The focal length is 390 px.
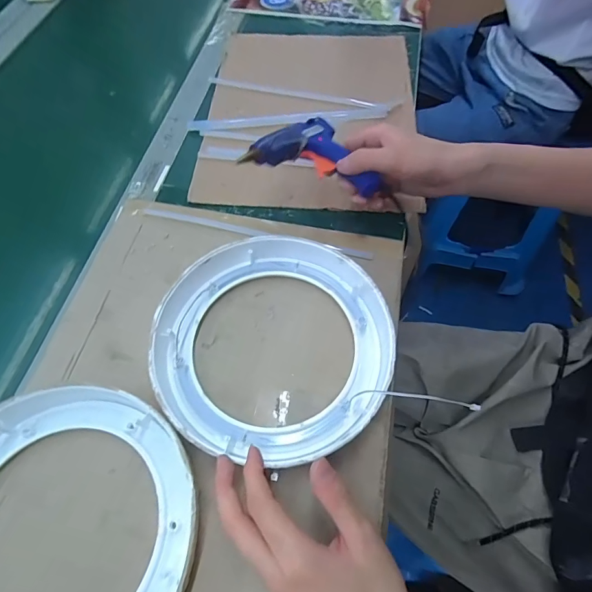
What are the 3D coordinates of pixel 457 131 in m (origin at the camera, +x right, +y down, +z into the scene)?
(0.395, -0.403, 0.957)

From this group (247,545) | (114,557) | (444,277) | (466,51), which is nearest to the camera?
(247,545)

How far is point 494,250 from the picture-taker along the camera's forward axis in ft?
3.660

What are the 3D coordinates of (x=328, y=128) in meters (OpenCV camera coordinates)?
(0.035, -0.178, 0.417)

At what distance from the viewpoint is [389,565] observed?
251 mm

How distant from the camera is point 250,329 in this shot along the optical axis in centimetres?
39.1

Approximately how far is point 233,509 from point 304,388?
127 millimetres

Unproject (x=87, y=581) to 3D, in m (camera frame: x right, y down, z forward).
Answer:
(-0.158, 0.216, 0.295)

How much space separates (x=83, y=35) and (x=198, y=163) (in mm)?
738

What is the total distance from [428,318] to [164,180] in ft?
3.351

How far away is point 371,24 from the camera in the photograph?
65.6 centimetres

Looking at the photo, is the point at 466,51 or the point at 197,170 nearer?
the point at 197,170

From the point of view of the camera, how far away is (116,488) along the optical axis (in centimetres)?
32.5

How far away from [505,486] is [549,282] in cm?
117.9

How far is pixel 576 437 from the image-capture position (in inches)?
15.81

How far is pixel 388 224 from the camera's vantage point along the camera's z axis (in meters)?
0.449

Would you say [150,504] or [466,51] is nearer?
[150,504]

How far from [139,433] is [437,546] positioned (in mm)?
371

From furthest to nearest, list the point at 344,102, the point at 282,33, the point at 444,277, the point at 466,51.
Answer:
the point at 444,277, the point at 466,51, the point at 282,33, the point at 344,102

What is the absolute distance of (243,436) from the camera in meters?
0.331

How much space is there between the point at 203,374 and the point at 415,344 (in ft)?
0.781

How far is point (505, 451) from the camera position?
1.412 feet

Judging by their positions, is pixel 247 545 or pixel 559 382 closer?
pixel 247 545
